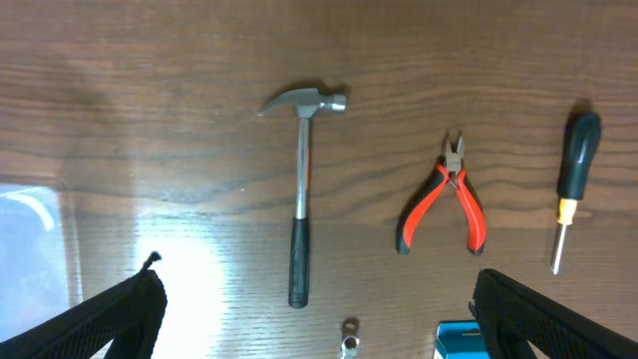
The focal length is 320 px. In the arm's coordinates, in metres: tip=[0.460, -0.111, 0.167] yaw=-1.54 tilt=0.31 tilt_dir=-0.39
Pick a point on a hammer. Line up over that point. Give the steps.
Hammer: at (301, 200)
Spot straight below the gripper: (289, 188)
Offset right in the image ≈ 0.010 m
Offset up in the image ≈ -0.010 m
Image right, in the arm's axes = (cos(yaw), sin(yaw)) = (cos(-1.54), sin(-1.54)) = (0.031, -1.000)
Image up, in the arm's axes = (-sin(yaw), cos(yaw)) = (1.000, 0.031)
Move = offset right × image right + offset up × image up = 0.010 × (0.031, -1.000) + (-0.010) × (1.000, 0.031) = (-0.010, -0.010) m
Goal = tip + move = (0.460, -0.111) + (-0.010, -0.010) = (0.450, -0.121) m
Length of the move = √((-0.010)² + (-0.010)²) = 0.014 m
Lined up to begin with (within 0.02 m)? 0.014 < 0.02, so yes
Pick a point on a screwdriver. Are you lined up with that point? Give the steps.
Screwdriver: at (573, 179)
Spot straight below the gripper: (289, 188)
Offset right in the image ≈ 0.245 m
Offset up in the image ≈ 0.007 m
Image right, in the arm's axes = (cos(yaw), sin(yaw)) = (cos(-1.54), sin(-1.54)) = (0.031, -1.000)
Image up, in the arm's axes = (-sin(yaw), cos(yaw)) = (1.000, 0.031)
Move = offset right × image right + offset up × image up = 0.245 × (0.031, -1.000) + 0.007 × (1.000, 0.031) = (0.015, -0.245) m
Goal = tip + move = (0.460, -0.111) + (0.015, -0.245) = (0.475, -0.356) m
Length of the move = √(0.015² + (-0.245)²) = 0.245 m
Lined up (within 0.02 m)? 0.245 ≥ 0.02, so no
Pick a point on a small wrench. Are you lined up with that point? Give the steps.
Small wrench: at (348, 343)
Spot straight below the gripper: (289, 188)
Offset right in the image ≈ 0.054 m
Offset up in the image ≈ -0.149 m
Image right, in the arm's axes = (cos(yaw), sin(yaw)) = (cos(-1.54), sin(-1.54)) = (0.031, -1.000)
Image up, in the arm's axes = (-sin(yaw), cos(yaw)) = (1.000, 0.031)
Move = offset right × image right + offset up × image up = 0.054 × (0.031, -1.000) + (-0.149) × (1.000, 0.031) = (-0.147, -0.059) m
Goal = tip + move = (0.460, -0.111) + (-0.147, -0.059) = (0.313, -0.170) m
Length of the move = √((-0.147)² + (-0.059)²) = 0.158 m
Lined up (within 0.02 m)? 0.158 ≥ 0.02, so no
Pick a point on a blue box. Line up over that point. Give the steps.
Blue box: at (459, 342)
Spot straight below the gripper: (289, 188)
Offset right in the image ≈ 0.159 m
Offset up in the image ≈ -0.149 m
Image right, in the arm's axes = (cos(yaw), sin(yaw)) = (cos(-1.54), sin(-1.54)) = (0.031, -1.000)
Image up, in the arm's axes = (-sin(yaw), cos(yaw)) = (1.000, 0.031)
Move = offset right × image right + offset up × image up = 0.159 × (0.031, -1.000) + (-0.149) × (1.000, 0.031) = (-0.144, -0.164) m
Goal = tip + move = (0.460, -0.111) + (-0.144, -0.164) = (0.316, -0.275) m
Length of the move = √((-0.144)² + (-0.164)²) = 0.218 m
Lined up to begin with (within 0.02 m)? 0.218 ≥ 0.02, so no
